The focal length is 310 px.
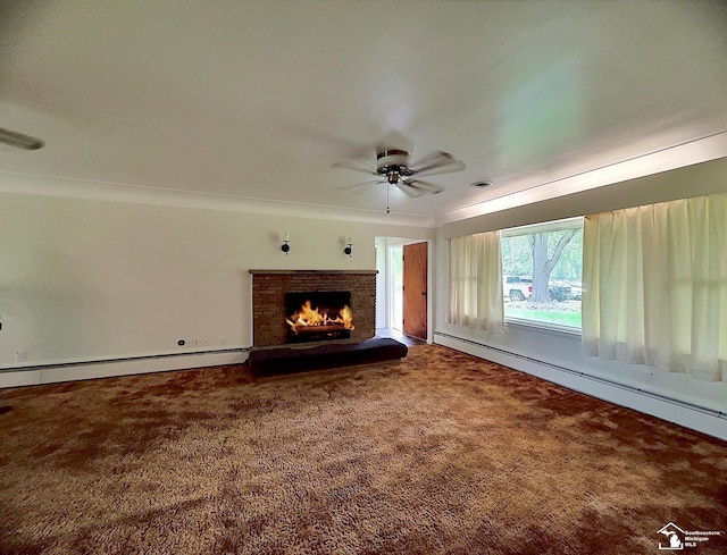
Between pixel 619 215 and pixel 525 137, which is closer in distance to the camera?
pixel 525 137

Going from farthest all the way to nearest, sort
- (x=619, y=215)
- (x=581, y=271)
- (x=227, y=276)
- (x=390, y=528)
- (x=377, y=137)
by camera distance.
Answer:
(x=227, y=276) > (x=581, y=271) > (x=619, y=215) > (x=377, y=137) > (x=390, y=528)

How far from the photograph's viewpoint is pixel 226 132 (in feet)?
7.86

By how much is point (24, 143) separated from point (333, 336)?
4202mm

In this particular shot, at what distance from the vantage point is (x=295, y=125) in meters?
2.26

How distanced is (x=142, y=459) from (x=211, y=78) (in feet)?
8.66

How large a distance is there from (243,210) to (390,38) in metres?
3.89

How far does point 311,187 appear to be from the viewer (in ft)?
12.8

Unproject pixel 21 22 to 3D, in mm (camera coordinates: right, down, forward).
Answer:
(-1486, -1109, 1335)

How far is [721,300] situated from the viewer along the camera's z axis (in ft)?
8.31

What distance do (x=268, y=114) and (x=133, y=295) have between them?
11.6ft

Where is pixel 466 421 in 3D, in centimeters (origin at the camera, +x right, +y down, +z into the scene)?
(97, 135, 289)

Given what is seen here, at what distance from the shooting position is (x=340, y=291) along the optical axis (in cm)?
545

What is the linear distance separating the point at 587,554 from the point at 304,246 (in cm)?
460

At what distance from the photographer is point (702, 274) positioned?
2.62 meters

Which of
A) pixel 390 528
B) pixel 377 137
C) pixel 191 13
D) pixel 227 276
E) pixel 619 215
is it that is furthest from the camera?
pixel 227 276

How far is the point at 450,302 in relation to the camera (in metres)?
5.68

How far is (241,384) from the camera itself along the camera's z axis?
388cm

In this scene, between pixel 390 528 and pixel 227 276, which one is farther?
pixel 227 276

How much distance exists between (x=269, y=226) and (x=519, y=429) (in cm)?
423

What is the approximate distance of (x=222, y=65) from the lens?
1610 mm

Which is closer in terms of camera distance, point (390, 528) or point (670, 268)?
point (390, 528)

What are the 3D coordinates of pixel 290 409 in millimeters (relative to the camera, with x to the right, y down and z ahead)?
(-755, 1357, 3168)
